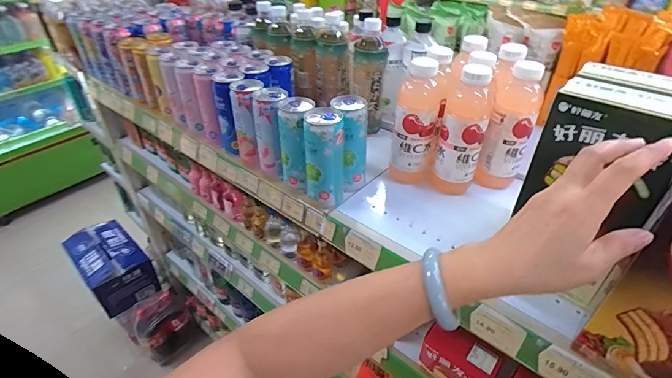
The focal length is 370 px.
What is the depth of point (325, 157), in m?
0.526
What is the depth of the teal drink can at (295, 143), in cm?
57.6
